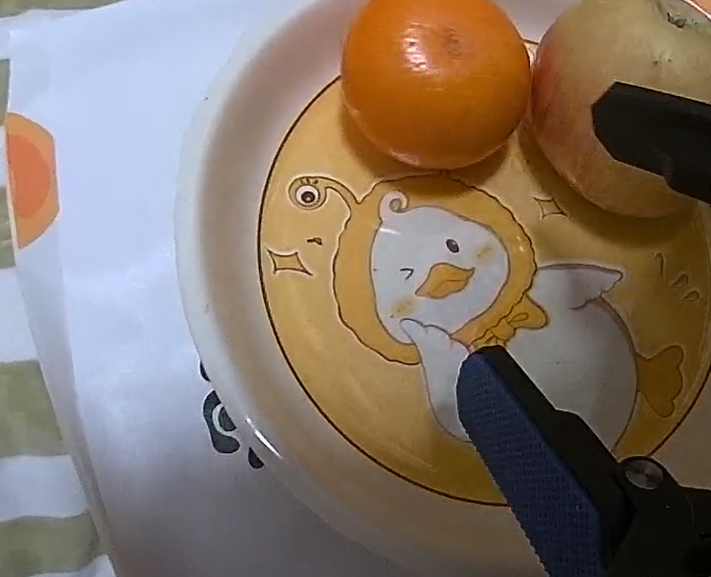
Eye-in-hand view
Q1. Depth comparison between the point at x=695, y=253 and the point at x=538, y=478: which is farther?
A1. Farther: the point at x=695, y=253

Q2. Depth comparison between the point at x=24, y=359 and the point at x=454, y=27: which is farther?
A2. Farther: the point at x=24, y=359

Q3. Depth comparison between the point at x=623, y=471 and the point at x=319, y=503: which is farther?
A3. Farther: the point at x=319, y=503

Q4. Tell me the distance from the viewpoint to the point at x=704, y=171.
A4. Depth: 9.7cm.

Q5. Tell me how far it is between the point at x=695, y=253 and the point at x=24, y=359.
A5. About 40.1cm.

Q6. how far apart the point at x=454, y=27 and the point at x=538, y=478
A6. 11.9cm

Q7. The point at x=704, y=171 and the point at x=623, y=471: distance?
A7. About 5.6cm, straight-line.

